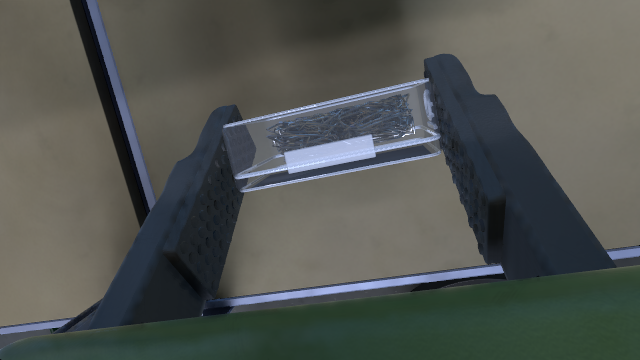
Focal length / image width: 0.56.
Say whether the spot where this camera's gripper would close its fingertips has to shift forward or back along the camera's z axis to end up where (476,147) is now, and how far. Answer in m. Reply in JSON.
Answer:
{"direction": "back", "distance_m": 0.059}

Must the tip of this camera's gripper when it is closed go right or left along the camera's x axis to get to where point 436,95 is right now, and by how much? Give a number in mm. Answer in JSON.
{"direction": "right", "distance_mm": 31}

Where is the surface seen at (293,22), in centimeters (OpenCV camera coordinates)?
(-1.3, -7.8, 18.1)

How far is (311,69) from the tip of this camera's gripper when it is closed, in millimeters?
49

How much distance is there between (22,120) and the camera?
0.216 m

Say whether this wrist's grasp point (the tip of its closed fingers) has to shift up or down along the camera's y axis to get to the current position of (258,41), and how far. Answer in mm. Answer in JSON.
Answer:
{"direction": "up", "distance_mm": 39}

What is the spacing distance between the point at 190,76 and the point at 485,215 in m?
0.169

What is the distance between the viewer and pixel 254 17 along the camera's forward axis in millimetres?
183

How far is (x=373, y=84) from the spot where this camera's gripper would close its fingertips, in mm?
47

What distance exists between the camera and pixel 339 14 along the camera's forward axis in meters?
0.177

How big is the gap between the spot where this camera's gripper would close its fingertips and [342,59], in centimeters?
4.8

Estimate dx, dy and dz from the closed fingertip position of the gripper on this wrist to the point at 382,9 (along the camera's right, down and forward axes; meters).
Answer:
(0.025, -0.050, 0.030)

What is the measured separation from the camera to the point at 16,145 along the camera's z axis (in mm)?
220

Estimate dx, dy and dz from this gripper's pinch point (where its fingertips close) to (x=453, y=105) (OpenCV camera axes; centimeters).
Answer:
(3.1, 1.1, -4.4)

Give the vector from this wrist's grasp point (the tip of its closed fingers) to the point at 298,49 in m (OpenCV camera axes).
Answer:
(-0.016, -0.034, 0.040)

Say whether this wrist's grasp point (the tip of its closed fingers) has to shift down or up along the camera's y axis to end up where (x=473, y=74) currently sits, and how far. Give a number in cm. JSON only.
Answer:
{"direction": "up", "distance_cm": 1.9}

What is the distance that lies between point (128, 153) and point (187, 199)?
14.8cm

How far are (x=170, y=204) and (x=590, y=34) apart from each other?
0.187m

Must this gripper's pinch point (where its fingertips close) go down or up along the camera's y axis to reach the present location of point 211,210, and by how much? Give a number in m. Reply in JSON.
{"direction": "down", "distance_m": 0.040}

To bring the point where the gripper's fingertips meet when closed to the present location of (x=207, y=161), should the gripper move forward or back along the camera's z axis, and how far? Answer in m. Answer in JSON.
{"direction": "back", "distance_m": 0.032}
